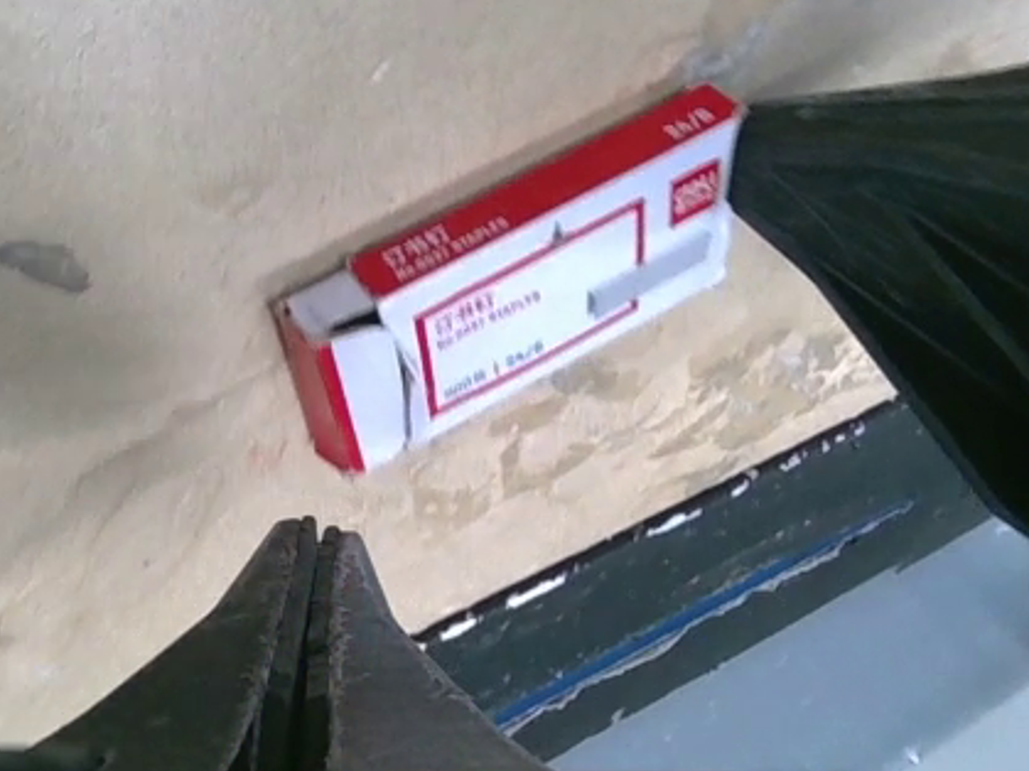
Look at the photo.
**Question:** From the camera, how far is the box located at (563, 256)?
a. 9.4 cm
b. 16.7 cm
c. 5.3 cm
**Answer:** b

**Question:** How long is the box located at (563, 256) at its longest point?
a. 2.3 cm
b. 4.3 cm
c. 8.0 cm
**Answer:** c

